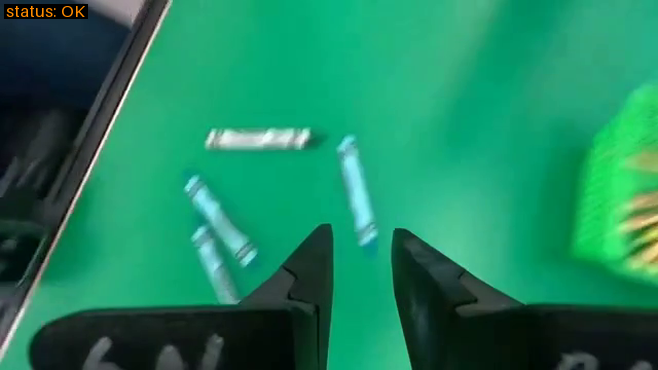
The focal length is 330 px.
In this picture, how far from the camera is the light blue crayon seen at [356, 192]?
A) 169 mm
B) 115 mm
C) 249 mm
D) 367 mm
C
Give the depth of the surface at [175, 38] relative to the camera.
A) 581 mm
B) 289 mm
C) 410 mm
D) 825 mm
B
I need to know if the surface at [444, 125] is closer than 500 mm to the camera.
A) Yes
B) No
A
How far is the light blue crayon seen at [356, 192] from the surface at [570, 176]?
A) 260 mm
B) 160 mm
B
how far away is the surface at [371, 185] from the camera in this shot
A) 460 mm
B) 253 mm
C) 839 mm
B
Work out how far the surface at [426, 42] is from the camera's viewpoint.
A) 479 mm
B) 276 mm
B
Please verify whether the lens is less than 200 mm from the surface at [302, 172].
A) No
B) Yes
A
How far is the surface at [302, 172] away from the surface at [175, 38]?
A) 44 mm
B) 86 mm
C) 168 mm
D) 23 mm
C
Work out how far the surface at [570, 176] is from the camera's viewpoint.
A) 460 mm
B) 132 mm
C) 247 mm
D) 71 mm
C
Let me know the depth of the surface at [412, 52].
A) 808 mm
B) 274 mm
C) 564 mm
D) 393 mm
B
